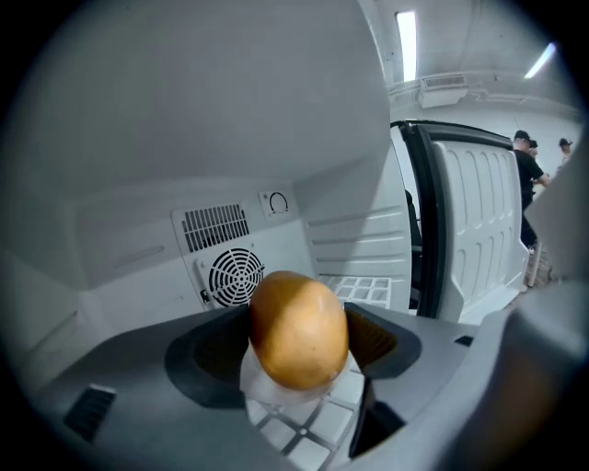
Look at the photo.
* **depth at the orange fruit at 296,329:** 7.9 centimetres
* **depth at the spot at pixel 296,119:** 9.2 centimetres
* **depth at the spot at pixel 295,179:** 26.9 centimetres
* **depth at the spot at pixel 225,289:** 15.8 centimetres
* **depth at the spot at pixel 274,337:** 7.9 centimetres
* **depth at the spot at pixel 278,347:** 7.6 centimetres
